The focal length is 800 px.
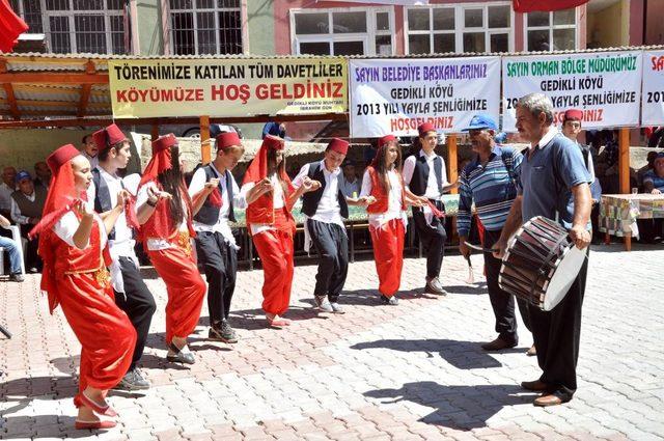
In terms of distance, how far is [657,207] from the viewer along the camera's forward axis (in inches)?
466

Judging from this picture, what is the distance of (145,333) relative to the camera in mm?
5887

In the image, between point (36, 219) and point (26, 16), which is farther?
point (26, 16)

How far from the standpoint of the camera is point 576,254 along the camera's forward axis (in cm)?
486

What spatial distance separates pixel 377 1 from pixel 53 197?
29.6 ft

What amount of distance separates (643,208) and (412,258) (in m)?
3.51

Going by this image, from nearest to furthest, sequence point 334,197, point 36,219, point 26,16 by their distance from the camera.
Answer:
point 334,197 → point 36,219 → point 26,16

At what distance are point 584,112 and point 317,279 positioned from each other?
623cm

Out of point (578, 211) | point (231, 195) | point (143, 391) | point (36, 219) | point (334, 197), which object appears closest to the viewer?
point (578, 211)

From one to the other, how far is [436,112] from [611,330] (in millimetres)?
5953

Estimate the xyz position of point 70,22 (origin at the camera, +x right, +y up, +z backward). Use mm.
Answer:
(-7138, 5399, -21703)

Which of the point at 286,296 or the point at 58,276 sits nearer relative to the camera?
the point at 58,276

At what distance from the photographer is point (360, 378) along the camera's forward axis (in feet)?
19.6

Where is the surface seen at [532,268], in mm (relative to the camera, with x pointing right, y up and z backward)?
(1237, -294, -4906)

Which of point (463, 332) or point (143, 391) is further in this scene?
point (463, 332)

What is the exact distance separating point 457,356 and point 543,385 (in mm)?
1172

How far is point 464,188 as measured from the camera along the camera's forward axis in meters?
6.87

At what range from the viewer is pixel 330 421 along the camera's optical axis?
5.09 m

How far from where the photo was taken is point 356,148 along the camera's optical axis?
15234mm

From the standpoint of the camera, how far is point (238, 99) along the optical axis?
11828 millimetres

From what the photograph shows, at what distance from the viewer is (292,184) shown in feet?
26.7

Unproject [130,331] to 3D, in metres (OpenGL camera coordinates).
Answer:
(-1.28, -0.71, -5.07)

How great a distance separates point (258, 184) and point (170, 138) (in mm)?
1307
